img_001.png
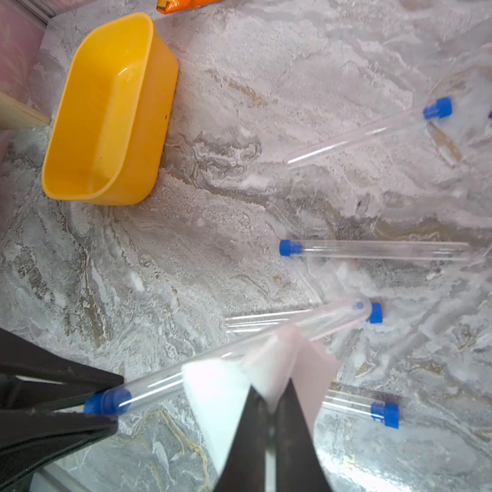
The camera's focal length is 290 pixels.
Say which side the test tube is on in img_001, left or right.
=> Right
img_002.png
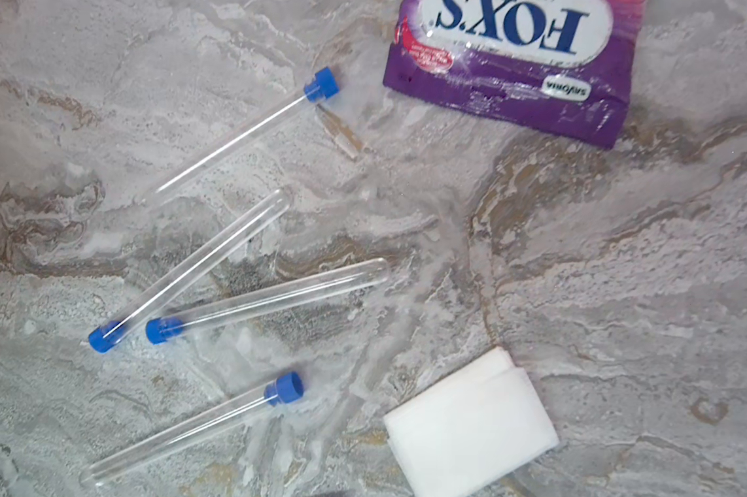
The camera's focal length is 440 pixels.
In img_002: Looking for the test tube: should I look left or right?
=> Left
